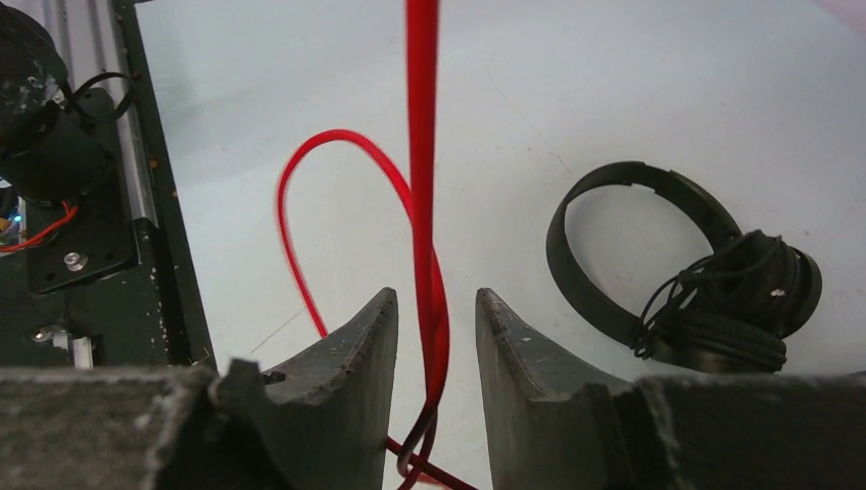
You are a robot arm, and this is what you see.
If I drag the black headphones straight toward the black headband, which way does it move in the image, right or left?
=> Left.
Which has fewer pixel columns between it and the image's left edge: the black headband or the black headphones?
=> The black headband.
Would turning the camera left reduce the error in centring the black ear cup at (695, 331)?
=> No.
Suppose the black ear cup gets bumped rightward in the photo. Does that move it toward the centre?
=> No.
